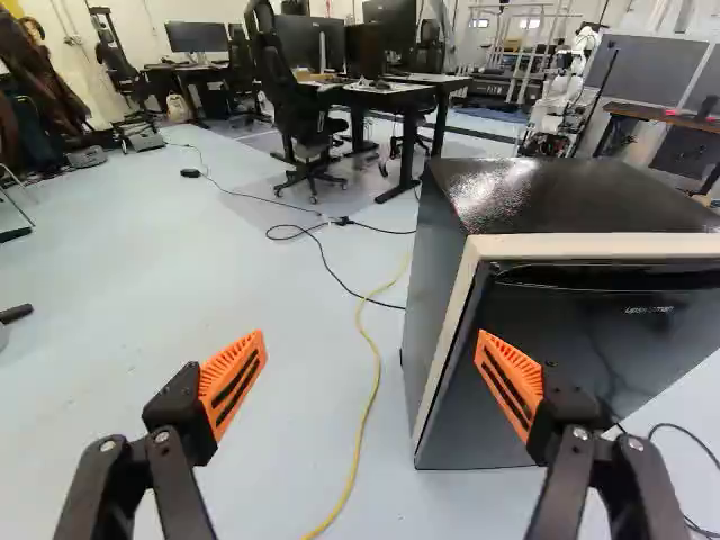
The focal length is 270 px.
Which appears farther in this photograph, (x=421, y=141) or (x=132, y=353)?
(x=421, y=141)

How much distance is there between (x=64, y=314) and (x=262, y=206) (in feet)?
4.422

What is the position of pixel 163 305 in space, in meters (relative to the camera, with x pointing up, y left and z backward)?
(-0.130, 1.045, -1.347)

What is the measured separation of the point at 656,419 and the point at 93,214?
11.771 ft

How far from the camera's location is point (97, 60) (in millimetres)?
3619

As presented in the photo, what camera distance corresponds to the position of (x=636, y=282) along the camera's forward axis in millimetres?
340

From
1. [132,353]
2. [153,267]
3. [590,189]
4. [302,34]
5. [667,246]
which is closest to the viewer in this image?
[667,246]

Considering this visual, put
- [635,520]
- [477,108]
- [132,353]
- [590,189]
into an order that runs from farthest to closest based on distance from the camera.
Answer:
[477,108]
[132,353]
[590,189]
[635,520]

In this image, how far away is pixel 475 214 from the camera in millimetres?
423

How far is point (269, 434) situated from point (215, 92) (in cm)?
558.3

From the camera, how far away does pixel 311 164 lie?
2.633 meters

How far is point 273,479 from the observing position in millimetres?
802

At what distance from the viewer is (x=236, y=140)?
3.693 m

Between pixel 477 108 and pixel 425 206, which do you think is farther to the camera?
pixel 477 108

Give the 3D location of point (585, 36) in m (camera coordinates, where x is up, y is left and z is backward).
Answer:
(1.964, -1.733, -2.083)

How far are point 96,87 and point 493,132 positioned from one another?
589.1 centimetres

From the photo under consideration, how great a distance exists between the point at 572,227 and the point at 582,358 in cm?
21.5

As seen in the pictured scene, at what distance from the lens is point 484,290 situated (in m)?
0.342

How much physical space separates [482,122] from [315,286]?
470.5 cm

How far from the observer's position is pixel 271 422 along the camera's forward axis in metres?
0.928

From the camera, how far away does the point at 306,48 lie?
2.088 meters

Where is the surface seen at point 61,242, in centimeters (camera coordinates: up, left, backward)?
(25.4, 211.5, -177.8)

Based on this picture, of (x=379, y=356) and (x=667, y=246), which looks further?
(x=379, y=356)
